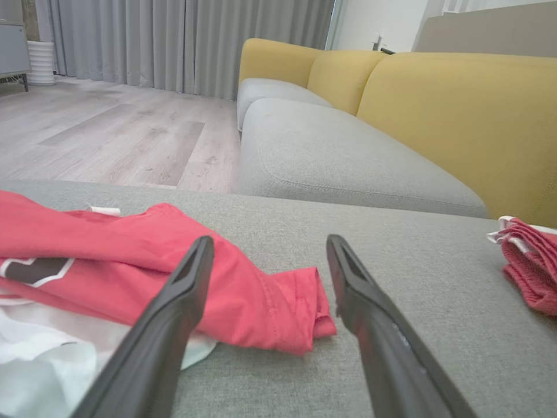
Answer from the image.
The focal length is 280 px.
* **the spot at (505, 155) → the yellow backrest located at (506, 115) length:** 10.6cm
* **the wooden floor located at (71, 128) → the spot at (294, 346) length:** 193.1cm
* **the spot at (552, 51) → the spot at (540, 49) length:** 5.2cm
